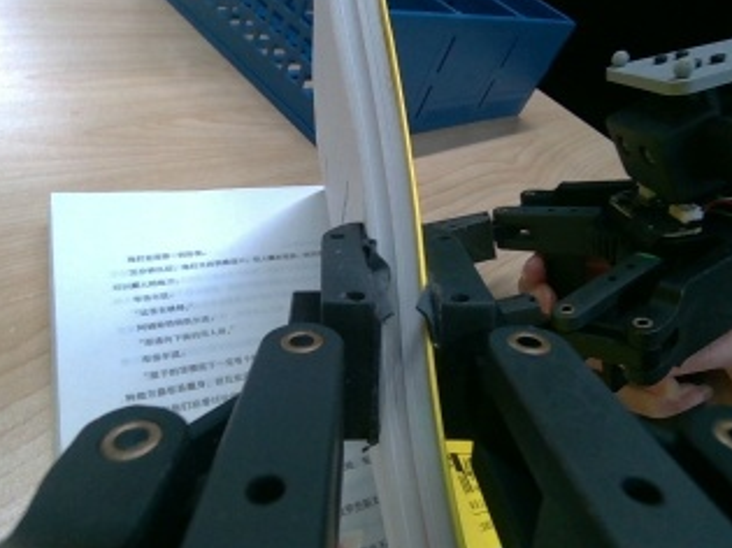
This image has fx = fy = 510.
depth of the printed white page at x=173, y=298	206 mm
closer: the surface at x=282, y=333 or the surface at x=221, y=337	the surface at x=282, y=333
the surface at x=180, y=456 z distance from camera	58 mm
